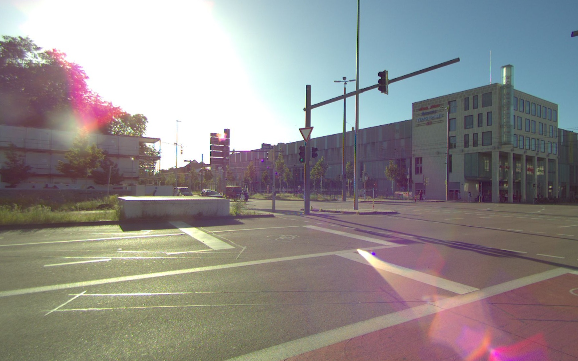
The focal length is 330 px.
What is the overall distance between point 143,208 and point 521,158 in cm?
7475

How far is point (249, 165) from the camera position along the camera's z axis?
60.6 metres

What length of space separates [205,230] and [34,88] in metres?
49.2

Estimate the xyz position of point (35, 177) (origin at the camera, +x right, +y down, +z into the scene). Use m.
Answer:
(-30.77, -0.34, 40.05)

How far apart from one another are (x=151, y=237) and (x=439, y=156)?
6974 centimetres

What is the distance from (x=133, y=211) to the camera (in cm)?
1182

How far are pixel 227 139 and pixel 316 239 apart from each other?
86.2 feet

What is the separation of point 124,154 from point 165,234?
4145 cm

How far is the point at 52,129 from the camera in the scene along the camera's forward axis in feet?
135

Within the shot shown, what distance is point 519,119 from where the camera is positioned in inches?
2569

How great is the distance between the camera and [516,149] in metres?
64.4

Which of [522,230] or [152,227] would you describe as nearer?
[152,227]

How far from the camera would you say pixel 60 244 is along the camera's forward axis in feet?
24.3

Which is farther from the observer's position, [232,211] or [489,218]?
[489,218]

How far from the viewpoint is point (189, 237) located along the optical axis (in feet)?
27.8

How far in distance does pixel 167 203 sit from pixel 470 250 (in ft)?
33.1

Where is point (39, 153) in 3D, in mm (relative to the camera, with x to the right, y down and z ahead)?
(-30476, -3108, 40253)

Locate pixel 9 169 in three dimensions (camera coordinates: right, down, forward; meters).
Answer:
(-30.77, -1.13, 36.24)

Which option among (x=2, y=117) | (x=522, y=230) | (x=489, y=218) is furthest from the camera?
(x=2, y=117)

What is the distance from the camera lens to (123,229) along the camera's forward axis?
30.4 ft

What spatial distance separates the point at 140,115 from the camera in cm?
6730

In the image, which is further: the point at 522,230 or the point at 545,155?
the point at 545,155

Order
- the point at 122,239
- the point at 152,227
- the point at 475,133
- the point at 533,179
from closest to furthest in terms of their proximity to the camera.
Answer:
1. the point at 122,239
2. the point at 152,227
3. the point at 475,133
4. the point at 533,179
